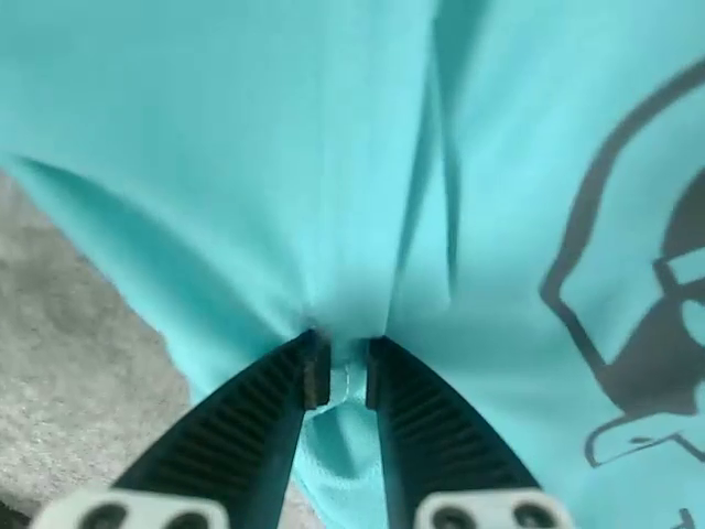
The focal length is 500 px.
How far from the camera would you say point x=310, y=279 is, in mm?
114 millimeters
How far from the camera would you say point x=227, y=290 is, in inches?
4.7 inches
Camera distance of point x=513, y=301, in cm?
11.2 centimeters
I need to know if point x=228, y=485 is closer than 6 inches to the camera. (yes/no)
Yes
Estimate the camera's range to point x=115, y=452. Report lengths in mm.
177 millimeters
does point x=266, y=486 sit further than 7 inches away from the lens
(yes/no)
No
